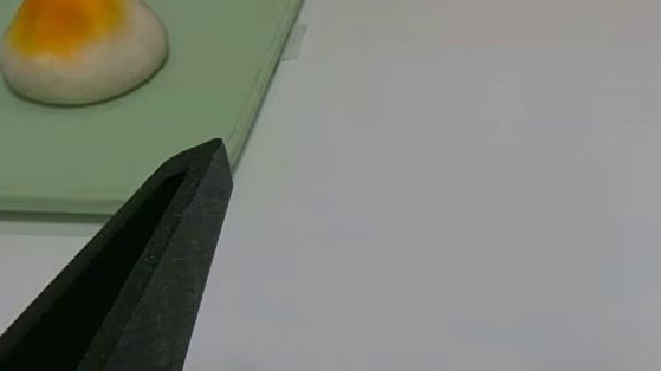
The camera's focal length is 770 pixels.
which nearer pixel column 536, row 127 vs pixel column 640, row 32 ... Pixel column 536, row 127.
pixel column 511, row 134 z distance from camera ... 28.7cm.
depth of pixel column 188, row 88 ... 33.0cm.
the bun @ column 82, row 39 depth (from camera) ... 31.6cm.
pixel column 545, row 47 depth ... 33.2cm.
direct distance pixel column 536, row 127–the bun @ column 82, row 39 ... 17.9cm.
